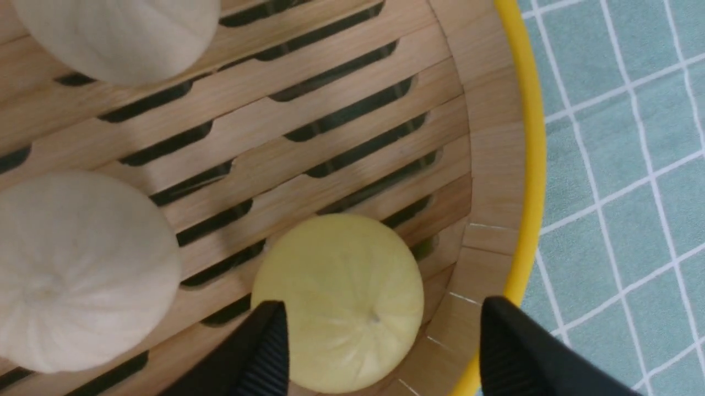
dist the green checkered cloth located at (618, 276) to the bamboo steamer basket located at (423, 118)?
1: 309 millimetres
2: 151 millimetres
2
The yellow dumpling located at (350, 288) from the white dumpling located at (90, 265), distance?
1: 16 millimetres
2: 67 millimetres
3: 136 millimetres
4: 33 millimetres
2
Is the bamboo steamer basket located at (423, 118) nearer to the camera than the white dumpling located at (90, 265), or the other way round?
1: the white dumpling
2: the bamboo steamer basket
1
